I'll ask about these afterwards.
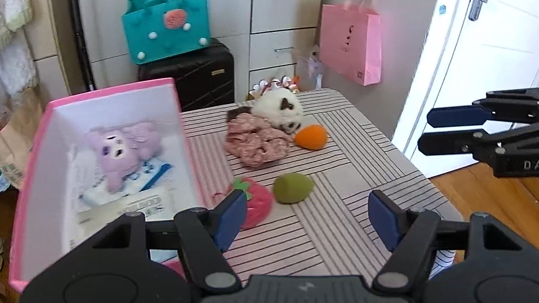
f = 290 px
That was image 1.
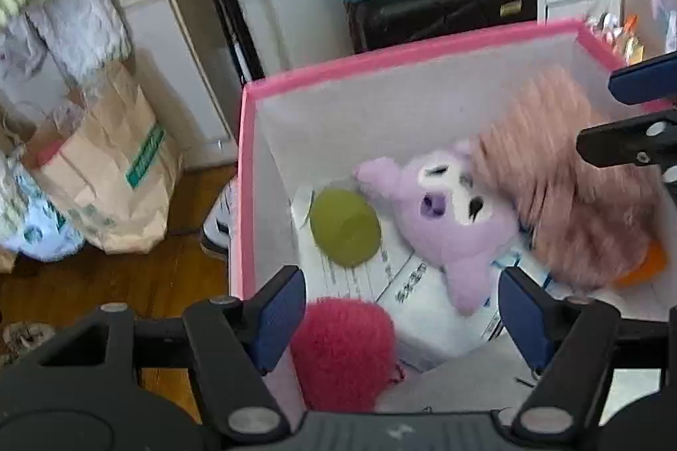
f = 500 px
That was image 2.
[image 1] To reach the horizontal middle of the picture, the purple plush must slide right.
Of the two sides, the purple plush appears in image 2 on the right.
